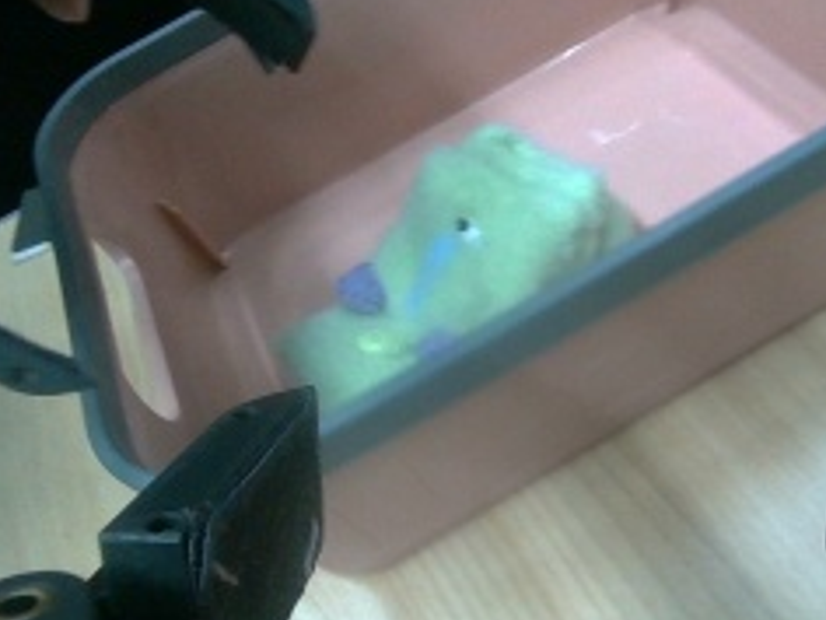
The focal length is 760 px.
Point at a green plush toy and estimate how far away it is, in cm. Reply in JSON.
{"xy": [512, 218], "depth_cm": 23.0}
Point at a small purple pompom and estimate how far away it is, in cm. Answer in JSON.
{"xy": [362, 292], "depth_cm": 24.1}
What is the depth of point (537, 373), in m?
0.188
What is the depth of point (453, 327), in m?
0.224
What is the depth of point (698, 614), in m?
0.211
